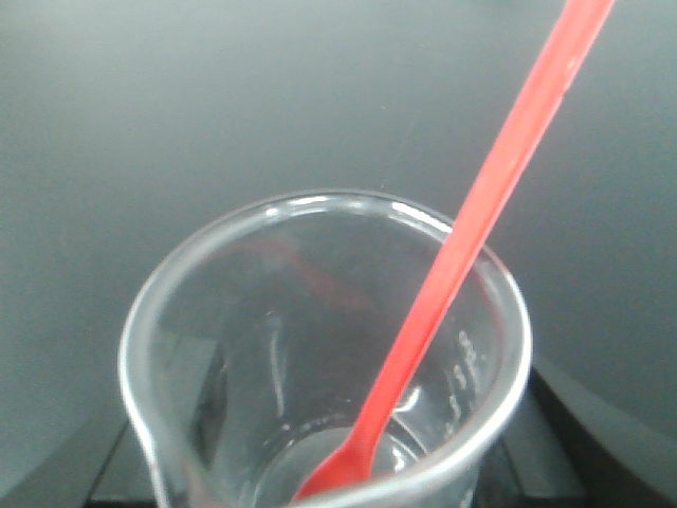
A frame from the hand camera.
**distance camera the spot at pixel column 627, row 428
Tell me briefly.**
The z-distance from the camera to the spot at pixel column 627, row 428 is 7.5 cm.

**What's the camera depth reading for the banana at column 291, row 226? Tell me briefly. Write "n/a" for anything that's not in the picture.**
n/a

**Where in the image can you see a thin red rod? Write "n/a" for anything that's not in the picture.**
column 482, row 205

